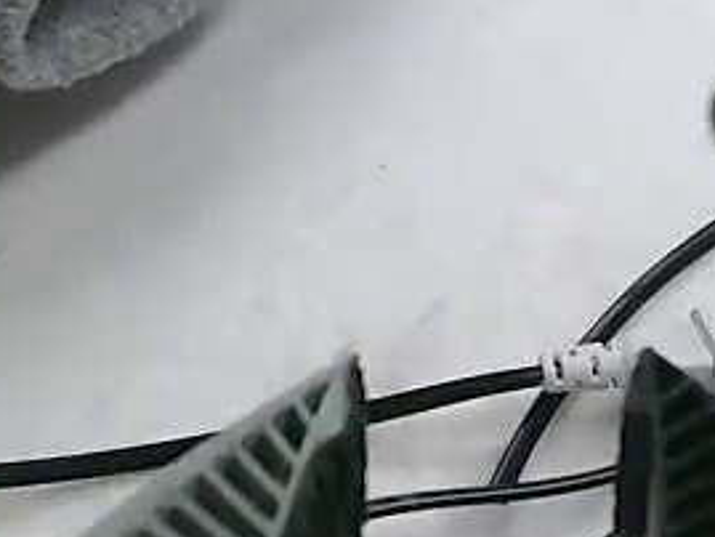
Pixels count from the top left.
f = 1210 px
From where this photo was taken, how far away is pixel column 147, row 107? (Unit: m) About 0.29 m
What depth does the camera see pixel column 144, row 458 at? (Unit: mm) About 232 mm
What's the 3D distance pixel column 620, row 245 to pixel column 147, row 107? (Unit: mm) About 119 mm
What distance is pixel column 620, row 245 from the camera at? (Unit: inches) About 10 in
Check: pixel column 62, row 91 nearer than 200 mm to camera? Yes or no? No
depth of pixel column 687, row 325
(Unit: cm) About 24 cm
